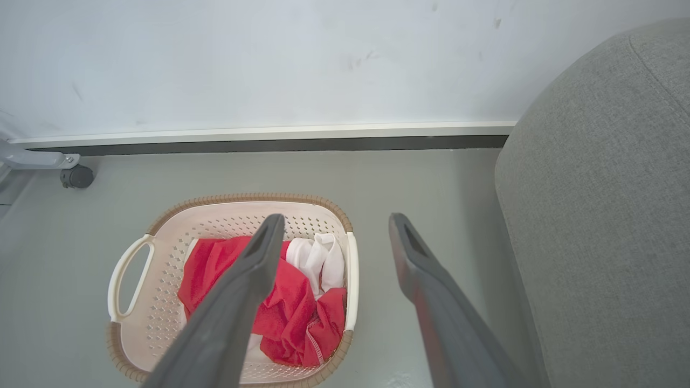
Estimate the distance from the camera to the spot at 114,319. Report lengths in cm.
Roughly 29.6 cm
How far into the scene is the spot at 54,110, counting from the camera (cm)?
Roughly 52.6 cm
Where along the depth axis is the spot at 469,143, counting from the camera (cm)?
Roughly 50.8 cm
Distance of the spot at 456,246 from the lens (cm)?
Roughly 43.3 cm
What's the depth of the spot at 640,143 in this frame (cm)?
Roughly 18.0 cm
